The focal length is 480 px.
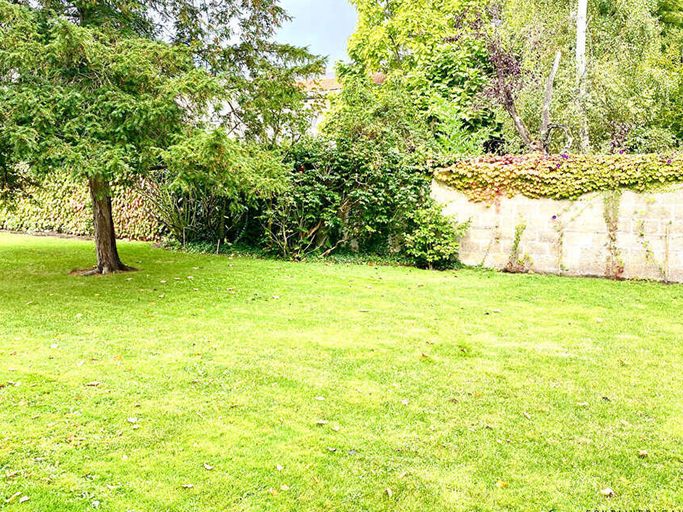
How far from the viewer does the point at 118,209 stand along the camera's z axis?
1344 centimetres

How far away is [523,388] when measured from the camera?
3.72m

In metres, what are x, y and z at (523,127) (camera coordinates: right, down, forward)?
(4.64, -3.28, 12.03)

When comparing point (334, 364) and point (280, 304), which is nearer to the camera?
point (334, 364)

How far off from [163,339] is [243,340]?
0.78 metres

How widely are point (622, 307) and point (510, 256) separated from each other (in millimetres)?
3076

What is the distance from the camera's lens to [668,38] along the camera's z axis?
59.9 ft

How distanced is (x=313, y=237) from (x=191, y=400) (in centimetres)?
738

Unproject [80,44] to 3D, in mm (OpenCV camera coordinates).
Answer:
(-3001, -2439, 5518)

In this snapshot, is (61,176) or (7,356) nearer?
(7,356)

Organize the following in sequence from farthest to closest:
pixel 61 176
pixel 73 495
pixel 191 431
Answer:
pixel 61 176, pixel 191 431, pixel 73 495

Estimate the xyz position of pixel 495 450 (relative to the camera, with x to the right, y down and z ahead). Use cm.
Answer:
(91, 115, 283)

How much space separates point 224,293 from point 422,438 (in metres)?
4.51

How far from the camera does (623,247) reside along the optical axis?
27.7ft

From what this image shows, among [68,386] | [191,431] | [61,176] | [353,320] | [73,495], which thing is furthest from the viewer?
[61,176]

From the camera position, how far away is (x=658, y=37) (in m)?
14.0

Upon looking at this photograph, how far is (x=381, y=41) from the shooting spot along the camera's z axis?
23.3 metres

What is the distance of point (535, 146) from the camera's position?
11253 millimetres

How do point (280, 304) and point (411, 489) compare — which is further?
point (280, 304)

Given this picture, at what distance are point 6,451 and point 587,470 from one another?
10.6ft

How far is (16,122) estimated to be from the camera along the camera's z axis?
536cm

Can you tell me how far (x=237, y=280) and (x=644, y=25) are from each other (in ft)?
42.9

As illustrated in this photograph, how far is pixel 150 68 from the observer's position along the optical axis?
5.72 m
